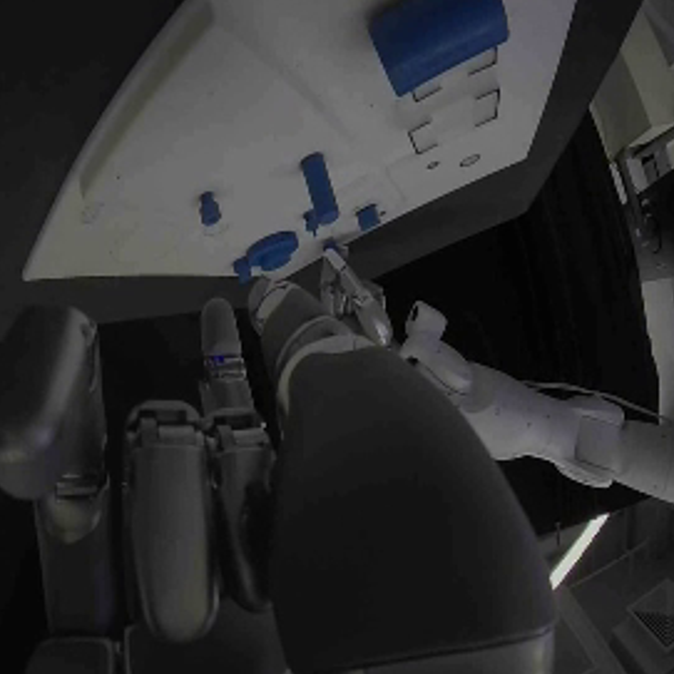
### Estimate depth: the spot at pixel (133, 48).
11 centimetres

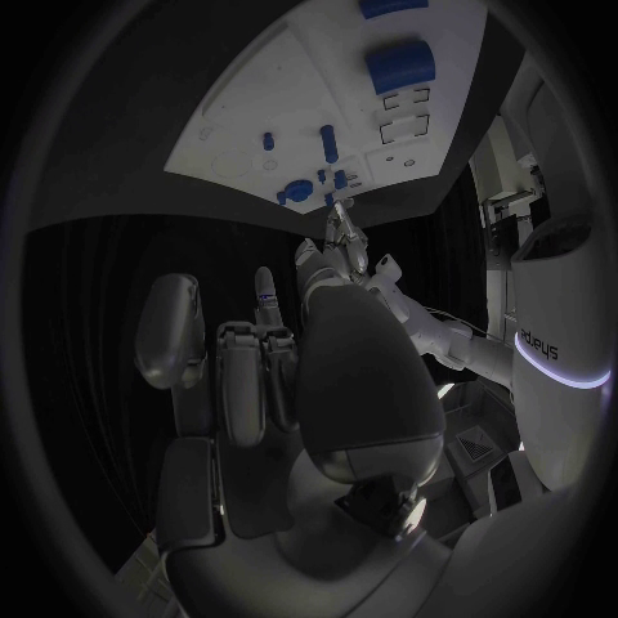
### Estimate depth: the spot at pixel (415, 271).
109 centimetres

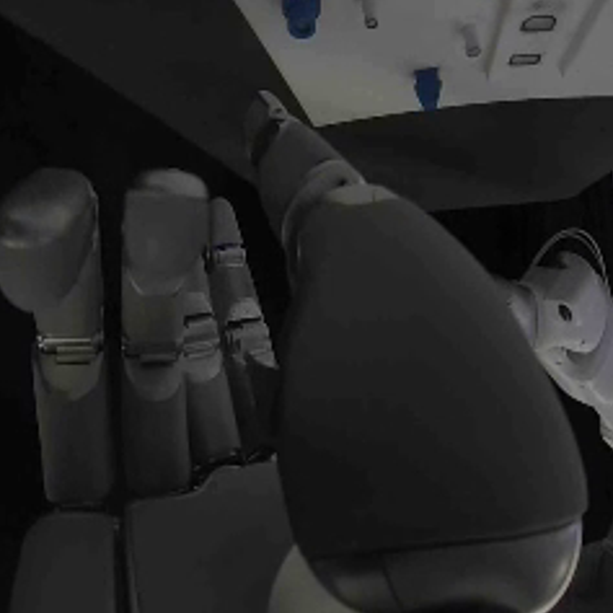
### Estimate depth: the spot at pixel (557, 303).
31 centimetres

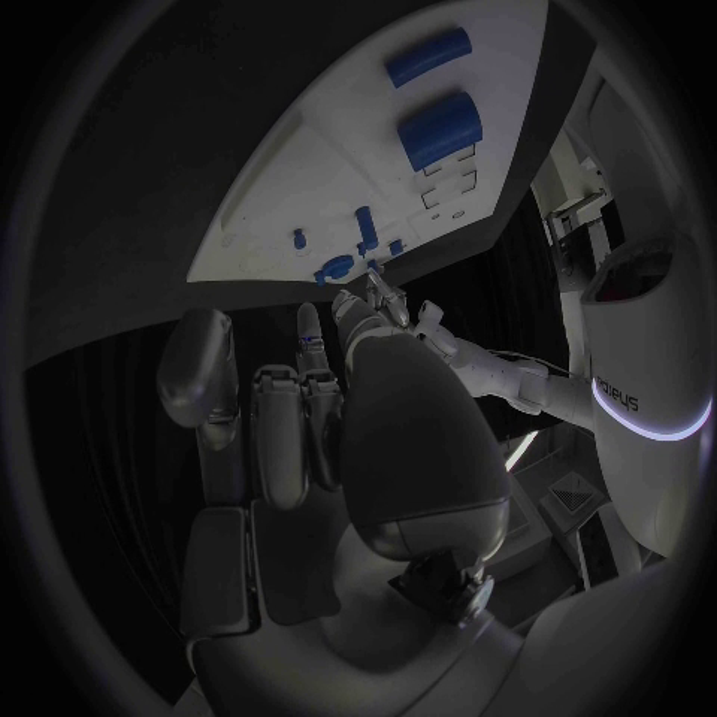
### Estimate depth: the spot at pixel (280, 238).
19 centimetres

